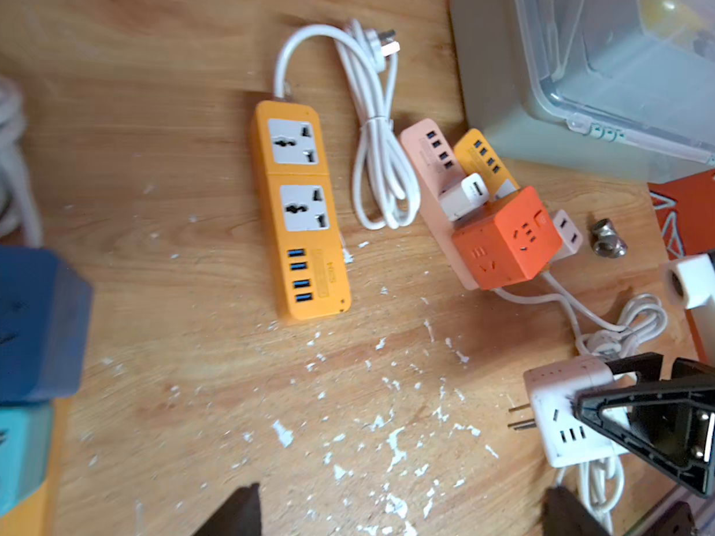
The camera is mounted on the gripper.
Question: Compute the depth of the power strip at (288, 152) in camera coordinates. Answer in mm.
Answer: 295 mm

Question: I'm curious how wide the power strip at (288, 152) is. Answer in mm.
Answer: 54 mm

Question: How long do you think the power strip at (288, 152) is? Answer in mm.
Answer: 158 mm

